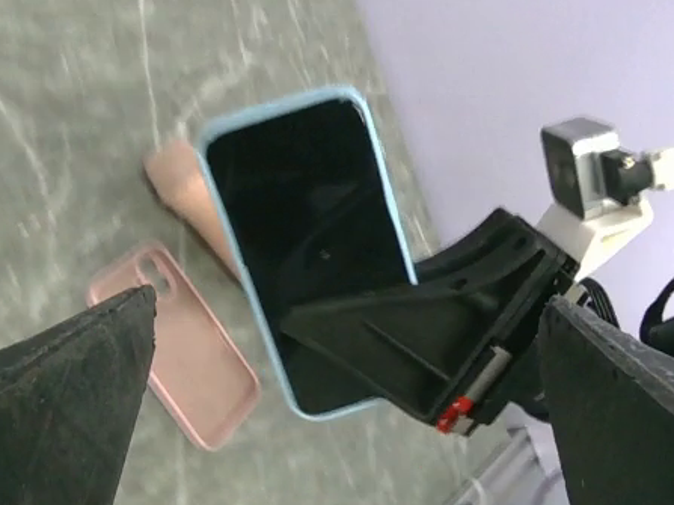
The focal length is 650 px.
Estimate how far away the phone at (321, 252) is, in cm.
29.2
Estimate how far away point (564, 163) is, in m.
0.305
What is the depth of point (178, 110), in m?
0.572
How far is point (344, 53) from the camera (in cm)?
82.3
